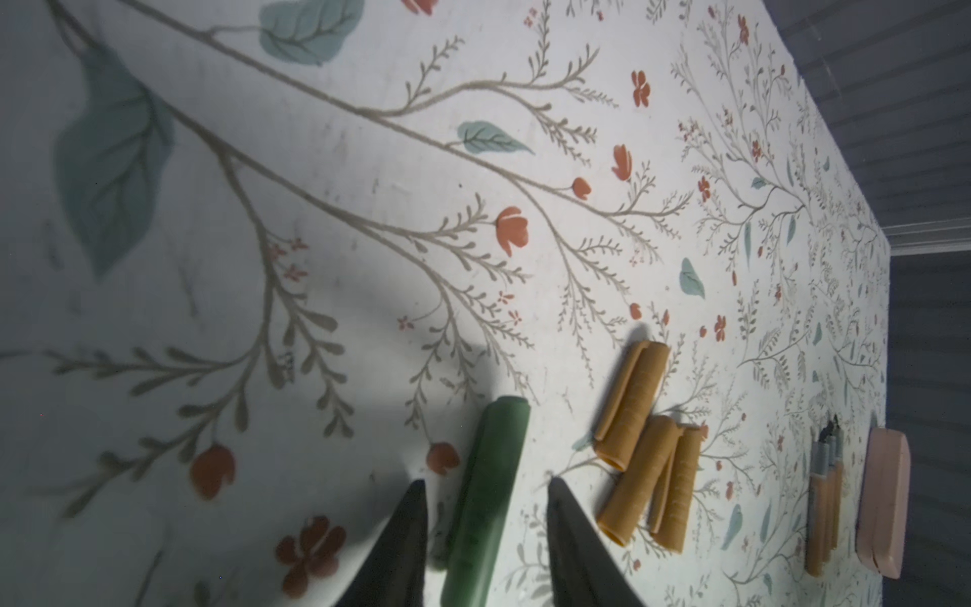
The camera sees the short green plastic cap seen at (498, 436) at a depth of 10 cm.
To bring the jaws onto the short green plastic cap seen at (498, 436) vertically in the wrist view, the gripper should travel 1 cm up.
